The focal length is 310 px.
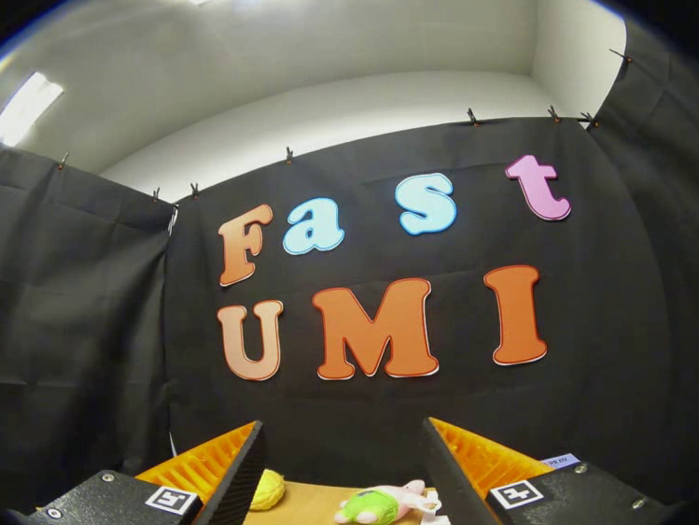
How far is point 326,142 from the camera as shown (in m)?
1.41

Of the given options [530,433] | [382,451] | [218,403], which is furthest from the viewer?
[218,403]

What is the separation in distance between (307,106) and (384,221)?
1.82 meters

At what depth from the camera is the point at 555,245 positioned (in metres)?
0.83

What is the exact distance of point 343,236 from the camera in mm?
1092

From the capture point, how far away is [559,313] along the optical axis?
752 millimetres

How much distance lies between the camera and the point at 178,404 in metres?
1.06

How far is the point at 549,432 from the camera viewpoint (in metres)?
0.62

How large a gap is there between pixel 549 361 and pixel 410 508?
59.8 centimetres

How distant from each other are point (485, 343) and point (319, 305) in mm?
552

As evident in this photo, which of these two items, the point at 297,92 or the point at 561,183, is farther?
the point at 297,92

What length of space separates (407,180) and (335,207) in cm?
29.4

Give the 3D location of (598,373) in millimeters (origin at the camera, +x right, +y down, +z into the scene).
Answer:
(760, 349, 634)

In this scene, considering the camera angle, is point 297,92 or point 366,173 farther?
point 297,92

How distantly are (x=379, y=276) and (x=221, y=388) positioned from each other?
31.22 inches

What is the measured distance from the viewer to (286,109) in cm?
227.5

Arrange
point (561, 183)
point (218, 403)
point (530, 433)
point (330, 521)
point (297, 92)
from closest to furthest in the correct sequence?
1. point (330, 521)
2. point (530, 433)
3. point (561, 183)
4. point (218, 403)
5. point (297, 92)

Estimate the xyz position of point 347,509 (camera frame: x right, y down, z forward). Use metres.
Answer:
(-0.001, 0.569, 0.424)

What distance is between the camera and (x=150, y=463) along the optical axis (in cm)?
78.2

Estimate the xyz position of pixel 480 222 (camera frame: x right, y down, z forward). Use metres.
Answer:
(0.429, -0.159, 0.943)

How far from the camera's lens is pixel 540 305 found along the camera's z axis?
0.78 metres

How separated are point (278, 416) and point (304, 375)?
20.8 centimetres

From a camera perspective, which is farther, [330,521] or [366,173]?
[366,173]
